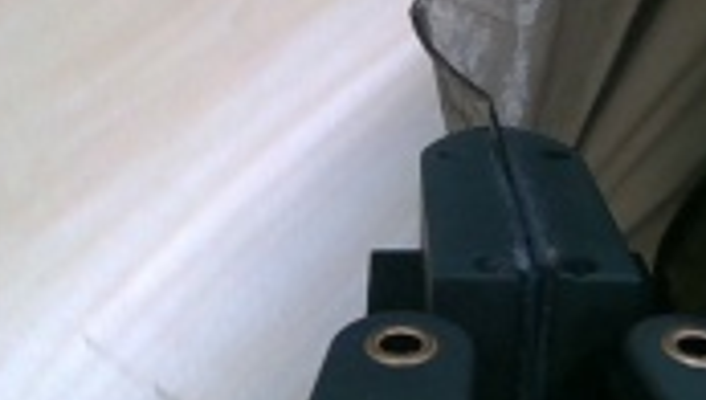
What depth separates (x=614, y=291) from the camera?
79 mm

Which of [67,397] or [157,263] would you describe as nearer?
[67,397]

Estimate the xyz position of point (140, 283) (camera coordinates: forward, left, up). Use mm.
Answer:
(266, 61, -24)

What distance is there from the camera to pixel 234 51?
1.074 feet

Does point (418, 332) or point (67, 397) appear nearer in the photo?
point (418, 332)

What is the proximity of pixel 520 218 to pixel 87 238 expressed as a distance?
210mm

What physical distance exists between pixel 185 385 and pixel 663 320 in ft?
0.624

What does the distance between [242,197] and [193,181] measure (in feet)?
0.056

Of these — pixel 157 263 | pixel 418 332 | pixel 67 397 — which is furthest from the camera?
pixel 157 263

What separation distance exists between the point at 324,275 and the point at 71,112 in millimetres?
108

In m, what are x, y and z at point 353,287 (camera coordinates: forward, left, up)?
(0.267, -0.001, -0.026)

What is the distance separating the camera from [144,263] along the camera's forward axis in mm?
271

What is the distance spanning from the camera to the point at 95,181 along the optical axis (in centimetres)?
28.9

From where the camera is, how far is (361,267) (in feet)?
0.892

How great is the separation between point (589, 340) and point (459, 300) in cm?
1.2

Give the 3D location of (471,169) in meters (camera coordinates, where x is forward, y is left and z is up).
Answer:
(0.104, -0.014, 0.004)

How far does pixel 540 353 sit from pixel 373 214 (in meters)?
0.205

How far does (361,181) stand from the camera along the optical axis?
0.292 metres

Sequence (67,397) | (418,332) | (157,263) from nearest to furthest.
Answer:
(418,332), (67,397), (157,263)

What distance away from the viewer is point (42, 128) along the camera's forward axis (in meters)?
0.301

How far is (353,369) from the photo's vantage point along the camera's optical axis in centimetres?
7.0

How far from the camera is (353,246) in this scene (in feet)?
0.905
